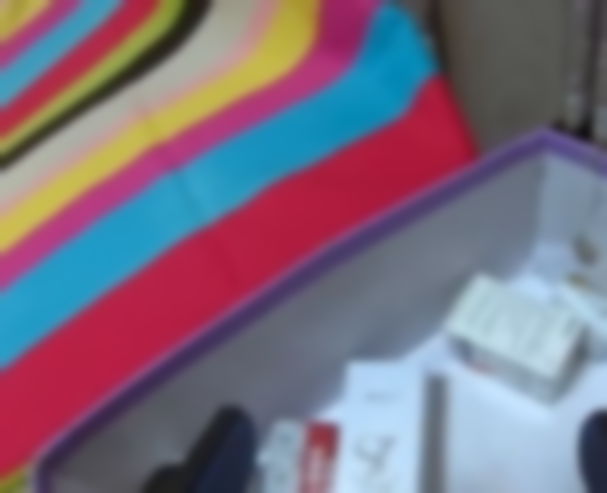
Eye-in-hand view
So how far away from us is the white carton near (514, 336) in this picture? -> Approximately 251 mm
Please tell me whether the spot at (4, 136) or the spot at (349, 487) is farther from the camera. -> The spot at (4, 136)
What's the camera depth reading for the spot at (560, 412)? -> Approximately 255 mm
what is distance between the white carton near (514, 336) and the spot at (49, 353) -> Approximately 246 mm
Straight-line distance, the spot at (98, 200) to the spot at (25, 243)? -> Approximately 64 mm
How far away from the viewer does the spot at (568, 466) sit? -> Approximately 235 mm
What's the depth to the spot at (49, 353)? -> Approximately 256 mm
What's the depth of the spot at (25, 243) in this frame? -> Approximately 329 mm
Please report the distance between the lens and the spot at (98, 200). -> Approximately 329 mm
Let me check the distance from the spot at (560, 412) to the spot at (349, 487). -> Approximately 125 mm
